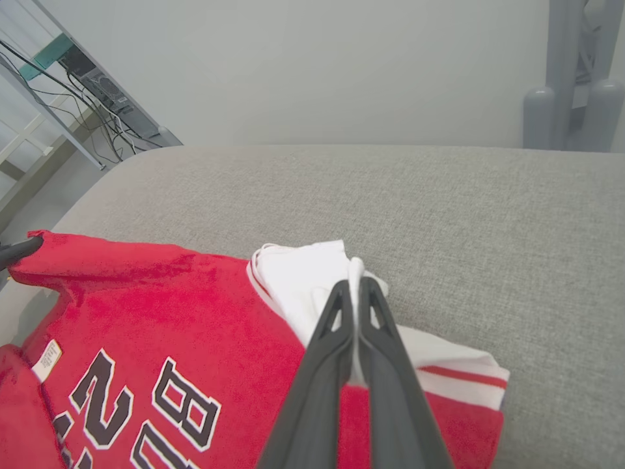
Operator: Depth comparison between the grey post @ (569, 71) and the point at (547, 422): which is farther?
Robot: The grey post @ (569, 71)
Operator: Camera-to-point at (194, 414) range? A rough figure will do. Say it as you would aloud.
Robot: Nineteen centimetres
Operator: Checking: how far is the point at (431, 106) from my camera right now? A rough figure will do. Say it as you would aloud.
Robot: Fifty centimetres
